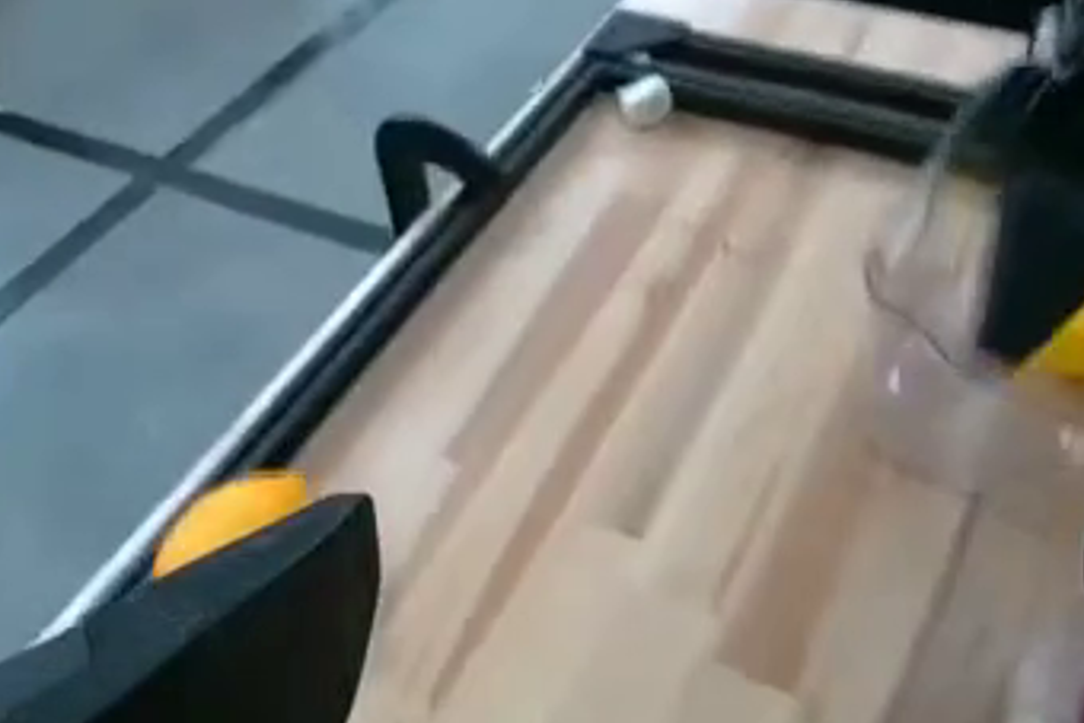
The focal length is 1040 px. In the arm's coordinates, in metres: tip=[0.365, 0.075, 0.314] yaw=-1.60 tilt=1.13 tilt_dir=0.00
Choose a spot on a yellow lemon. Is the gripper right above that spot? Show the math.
Yellow lemon: pixel (237, 504)
Where the gripper would land: below the image
Error right in the image ≈ -0.205 m
Error up in the image ≈ 0.211 m
Image right, in the arm's axes = (cos(yaw), sin(yaw)) = (cos(-1.60), sin(-1.60)) = (-0.029, -1.000)
Image up, in the arm's axes = (-sin(yaw), cos(yaw)) = (1.000, -0.029)
Move = error right * image right + error up * image up = -0.205 * (-0.029, -1.000) + 0.211 * (1.000, -0.029) = (0.217, 0.199) m
New position = tip + move = (0.365, 0.075) + (0.217, 0.199) = (0.582, 0.274) m
Length of the move = sqrt(0.217^2 + 0.199^2) = 0.294 m
Lined up (within 0.02 m)? 0.294 >= 0.02, so no
